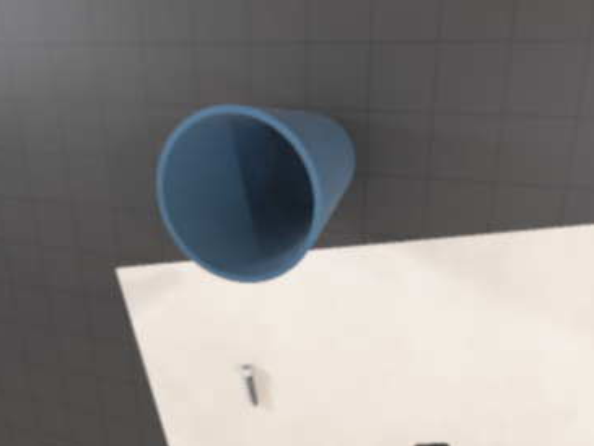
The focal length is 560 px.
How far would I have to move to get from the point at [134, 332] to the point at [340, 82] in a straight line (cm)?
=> 23.0
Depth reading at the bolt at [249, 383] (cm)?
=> 37.1
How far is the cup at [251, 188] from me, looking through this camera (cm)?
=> 30.8
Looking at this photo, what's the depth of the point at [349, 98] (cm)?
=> 30.6
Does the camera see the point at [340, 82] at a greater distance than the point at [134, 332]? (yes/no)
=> No.
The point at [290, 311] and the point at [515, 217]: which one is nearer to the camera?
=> point at [515, 217]
